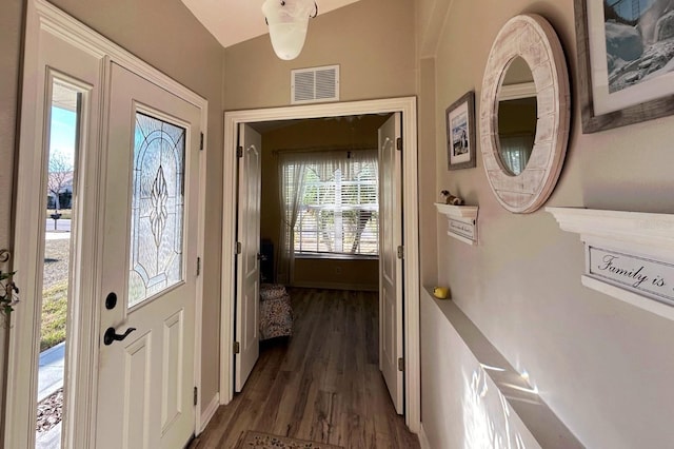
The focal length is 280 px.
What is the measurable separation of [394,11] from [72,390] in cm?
267

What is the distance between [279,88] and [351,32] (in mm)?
637

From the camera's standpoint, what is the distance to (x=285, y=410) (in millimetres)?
2045

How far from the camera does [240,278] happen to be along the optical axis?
2182 millimetres

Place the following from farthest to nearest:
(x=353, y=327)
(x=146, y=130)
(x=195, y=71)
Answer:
1. (x=353, y=327)
2. (x=195, y=71)
3. (x=146, y=130)

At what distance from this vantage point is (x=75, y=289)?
108cm

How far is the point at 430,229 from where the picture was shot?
1.85 metres

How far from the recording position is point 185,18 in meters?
1.68

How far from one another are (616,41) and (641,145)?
0.63 ft

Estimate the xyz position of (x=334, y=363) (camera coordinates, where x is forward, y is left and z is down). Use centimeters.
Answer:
(268, 3, 132)

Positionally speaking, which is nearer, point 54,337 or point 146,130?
point 54,337

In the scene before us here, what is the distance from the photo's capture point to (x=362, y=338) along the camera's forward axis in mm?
3195

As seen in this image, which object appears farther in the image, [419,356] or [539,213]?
[419,356]

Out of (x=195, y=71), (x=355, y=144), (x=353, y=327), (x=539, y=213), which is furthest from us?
(x=355, y=144)

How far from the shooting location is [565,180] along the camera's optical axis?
657 millimetres

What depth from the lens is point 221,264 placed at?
212 cm

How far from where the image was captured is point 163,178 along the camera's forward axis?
5.06 feet

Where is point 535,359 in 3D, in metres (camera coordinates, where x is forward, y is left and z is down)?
(0.77, -0.55, 0.37)

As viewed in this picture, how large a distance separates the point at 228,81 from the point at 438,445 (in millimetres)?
2694

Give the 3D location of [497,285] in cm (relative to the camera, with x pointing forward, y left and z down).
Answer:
(99, -57, 21)

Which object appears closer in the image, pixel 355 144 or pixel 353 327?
pixel 353 327

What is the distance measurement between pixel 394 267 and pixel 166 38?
1960 millimetres

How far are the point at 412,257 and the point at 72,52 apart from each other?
6.31 ft
